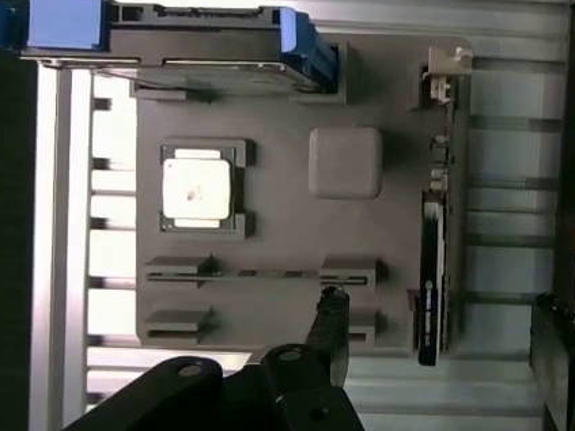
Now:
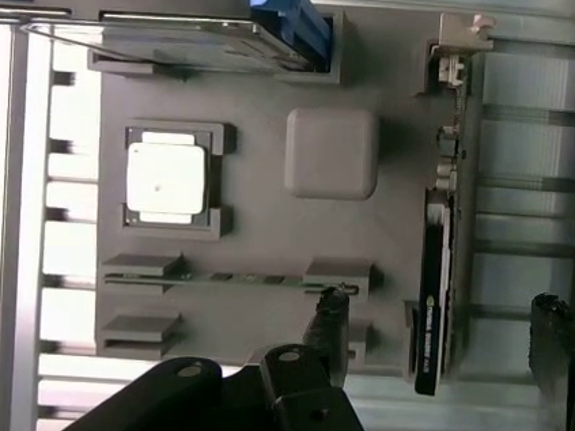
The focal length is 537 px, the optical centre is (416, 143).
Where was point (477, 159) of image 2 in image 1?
[467, 164]
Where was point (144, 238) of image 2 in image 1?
[179, 241]
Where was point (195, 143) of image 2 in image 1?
[221, 157]
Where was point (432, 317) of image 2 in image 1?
[431, 298]
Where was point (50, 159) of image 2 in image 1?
[93, 175]
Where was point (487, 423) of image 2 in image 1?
[484, 396]
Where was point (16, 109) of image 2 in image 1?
[63, 132]
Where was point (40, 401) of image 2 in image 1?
[89, 389]
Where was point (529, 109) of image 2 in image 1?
[511, 118]
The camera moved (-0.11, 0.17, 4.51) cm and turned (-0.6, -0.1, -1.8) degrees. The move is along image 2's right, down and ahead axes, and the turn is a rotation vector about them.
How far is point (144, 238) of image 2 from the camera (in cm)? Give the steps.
Same point in image 1: (179, 241)
Lens distortion: small
Corrected for the turn = (179, 241) rotated by (0.6, 0.1, 1.8) degrees = (178, 228)
Parallax in x = 178 − 144 = 34 px
Pixels from centre = 178 − 416 = -238 px
Depth = (focal length × move right − pixels from centre × move ahead) / parallax = (537 × (-0.11) − (-238) × 4.51) / 34 = (-59.07 − (-1073.38)) / 34 = 1014.31 / 34 = 29.8 cm
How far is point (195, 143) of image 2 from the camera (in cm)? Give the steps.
Same point in image 1: (221, 157)
Lens distortion: small
Corrected for the turn = (221, 157) rotated by (0.6, 0.1, 1.8) degrees = (222, 145)
Parallax in x = 222 − 195 = 27 px
Pixels from centre = 222 − 416 = -194 px
Depth = (focal length × move right − pixels from centre × move ahead) / parallax = (537 × (-0.11) − (-194) × 4.51) / 27 = (-59.07 − (-874.94)) / 27 = 815.87 / 27 = 30.2 cm
